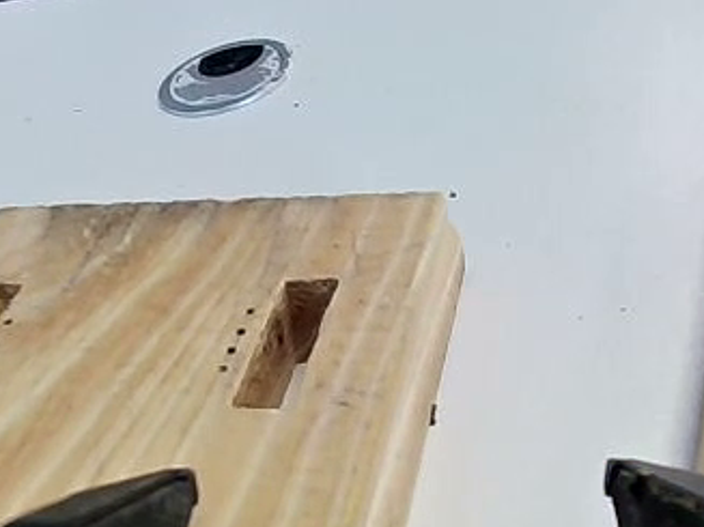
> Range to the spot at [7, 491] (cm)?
Roughly 13.1 cm.
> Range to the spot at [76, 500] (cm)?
Roughly 8.0 cm.
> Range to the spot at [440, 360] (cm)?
Roughly 14.9 cm.
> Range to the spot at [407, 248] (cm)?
Roughly 15.6 cm.
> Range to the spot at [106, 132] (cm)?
Roughly 29.8 cm.
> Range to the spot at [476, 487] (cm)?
Roughly 13.3 cm.
